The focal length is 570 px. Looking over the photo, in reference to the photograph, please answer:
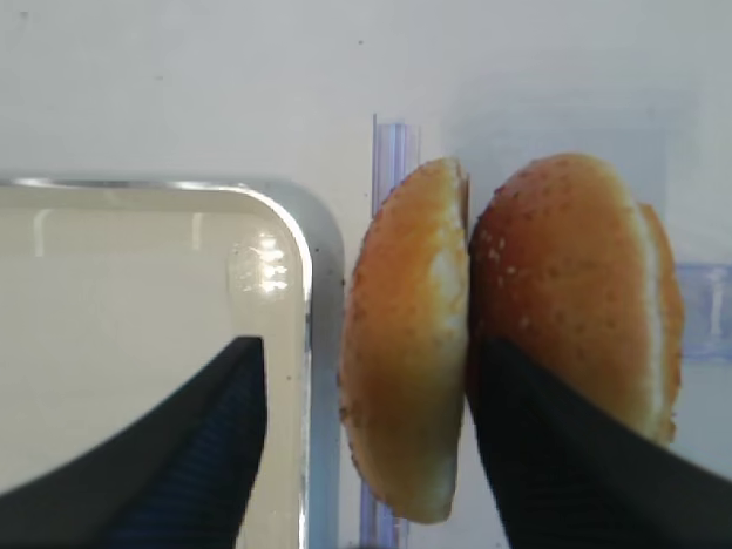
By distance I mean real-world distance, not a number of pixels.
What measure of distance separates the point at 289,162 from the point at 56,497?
163 mm

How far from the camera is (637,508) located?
61mm

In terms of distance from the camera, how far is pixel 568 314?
0.116 metres

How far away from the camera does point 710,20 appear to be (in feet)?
0.624

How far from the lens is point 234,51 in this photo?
0.210 meters

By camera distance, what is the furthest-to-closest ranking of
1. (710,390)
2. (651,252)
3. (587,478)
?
(710,390) > (651,252) > (587,478)

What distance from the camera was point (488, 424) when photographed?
4.41 inches

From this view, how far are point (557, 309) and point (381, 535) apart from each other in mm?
145

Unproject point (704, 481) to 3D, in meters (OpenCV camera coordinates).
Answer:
(0.040, 0.024, 0.068)

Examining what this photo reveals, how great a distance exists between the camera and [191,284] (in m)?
0.218

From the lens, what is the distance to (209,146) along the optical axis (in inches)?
8.47

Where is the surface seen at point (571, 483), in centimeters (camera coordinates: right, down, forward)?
(2.6, 2.6, 7.3)

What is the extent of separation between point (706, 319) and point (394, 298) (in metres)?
0.141

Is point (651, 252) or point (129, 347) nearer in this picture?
point (651, 252)

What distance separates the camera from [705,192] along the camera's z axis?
7.72 inches

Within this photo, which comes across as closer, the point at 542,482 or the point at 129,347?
the point at 542,482

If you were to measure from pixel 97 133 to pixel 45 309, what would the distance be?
0.235 feet

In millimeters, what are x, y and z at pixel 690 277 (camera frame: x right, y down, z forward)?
(113, 1, 200)

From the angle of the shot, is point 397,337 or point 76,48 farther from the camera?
point 76,48

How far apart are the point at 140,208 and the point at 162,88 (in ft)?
0.149

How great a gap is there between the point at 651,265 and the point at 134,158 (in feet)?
0.602

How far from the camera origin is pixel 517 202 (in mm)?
136

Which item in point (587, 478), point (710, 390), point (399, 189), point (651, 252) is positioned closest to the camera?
point (587, 478)
